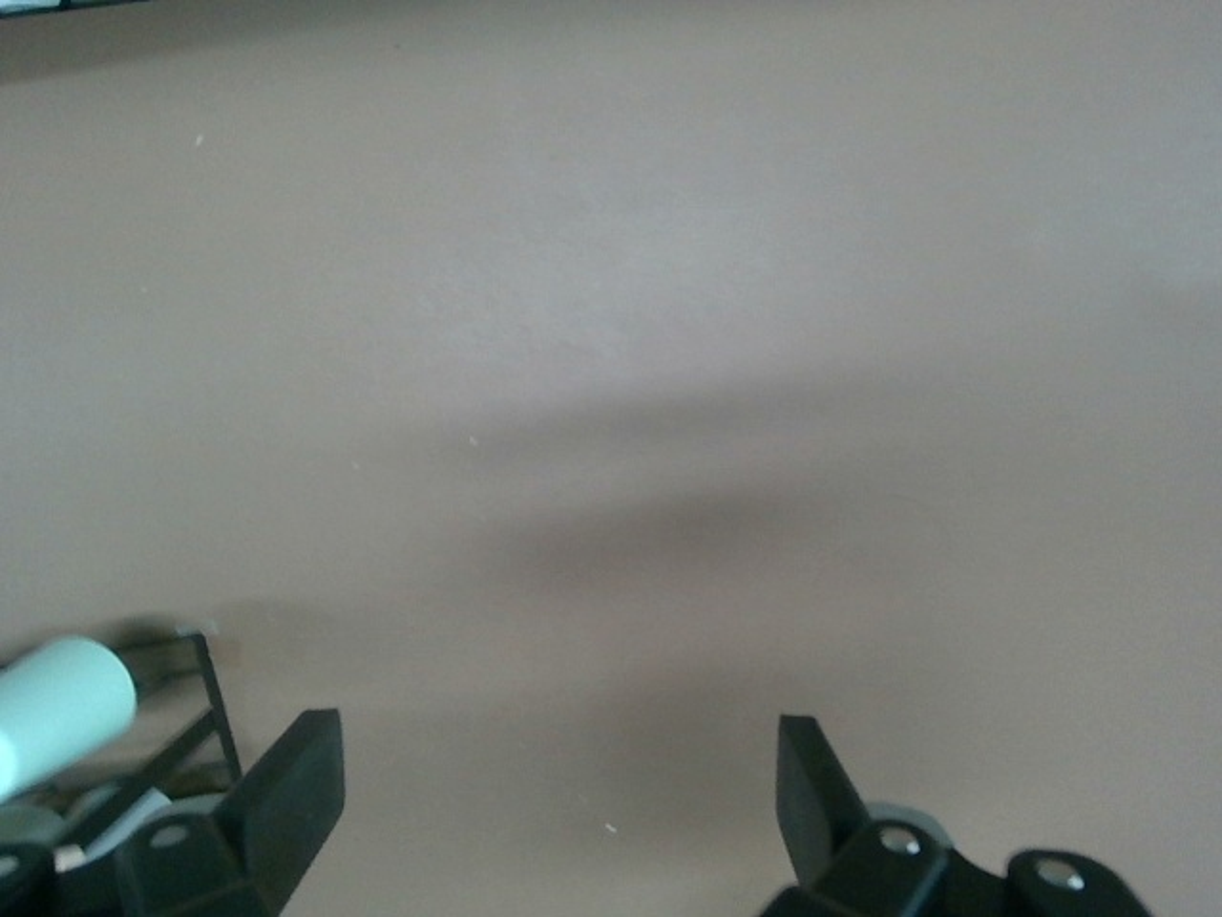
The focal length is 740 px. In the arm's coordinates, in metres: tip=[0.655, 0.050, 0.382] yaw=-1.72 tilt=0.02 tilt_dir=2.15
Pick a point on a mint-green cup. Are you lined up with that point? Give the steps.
Mint-green cup: pixel (56, 703)
Where the gripper would land: (605, 474)
Offset right in the picture ≈ -0.333 m
Offset up in the picture ≈ -0.119 m
Picture right, in the arm's axes = (cos(yaw), sin(yaw)) = (cos(-1.72), sin(-1.72)) = (-0.149, -0.989)
Picture up, in the arm's axes = (-sin(yaw), cos(yaw)) = (0.989, -0.149)
Move = offset right · picture right + offset up · picture up = -0.333 · (-0.149, -0.989) + (-0.119) · (0.989, -0.149) = (-0.068, 0.347) m
Goal = tip + move = (0.655, 0.050) + (-0.068, 0.347) = (0.587, 0.397) m
Length of the move = √((-0.068)² + 0.347²) = 0.354 m
Lined up (within 0.02 m)? 0.354 ≥ 0.02, so no
